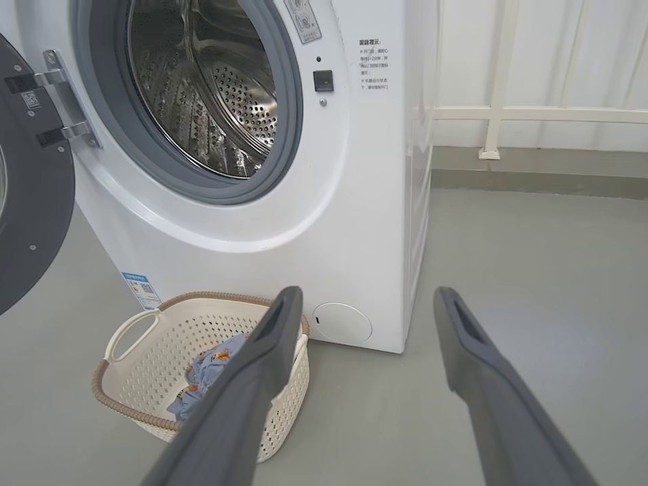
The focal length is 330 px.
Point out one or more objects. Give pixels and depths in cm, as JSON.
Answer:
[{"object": "basket", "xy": [149, 351], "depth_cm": 56.0}]

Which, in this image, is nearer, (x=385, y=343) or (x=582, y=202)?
(x=385, y=343)

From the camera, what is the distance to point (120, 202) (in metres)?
0.569

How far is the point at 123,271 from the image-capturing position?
0.693 m

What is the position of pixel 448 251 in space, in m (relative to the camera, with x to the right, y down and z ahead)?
(0.310, 0.022, 0.818)

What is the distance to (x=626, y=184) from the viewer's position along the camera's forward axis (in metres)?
0.924

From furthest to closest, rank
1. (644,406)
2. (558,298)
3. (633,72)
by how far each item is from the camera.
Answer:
(633,72) > (558,298) > (644,406)

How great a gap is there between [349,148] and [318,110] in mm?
57

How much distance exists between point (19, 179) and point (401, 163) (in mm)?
485

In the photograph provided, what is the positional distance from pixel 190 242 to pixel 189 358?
0.214m

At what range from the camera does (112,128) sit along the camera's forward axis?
1.650 ft

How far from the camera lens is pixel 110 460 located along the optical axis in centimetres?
51.6

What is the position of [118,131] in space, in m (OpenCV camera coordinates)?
(-0.297, -0.161, 0.505)

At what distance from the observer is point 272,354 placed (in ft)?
0.255

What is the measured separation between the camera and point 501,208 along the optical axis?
956mm

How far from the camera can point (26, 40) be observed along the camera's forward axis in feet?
1.479

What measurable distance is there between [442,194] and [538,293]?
50.3 cm

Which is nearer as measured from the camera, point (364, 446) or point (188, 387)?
point (364, 446)
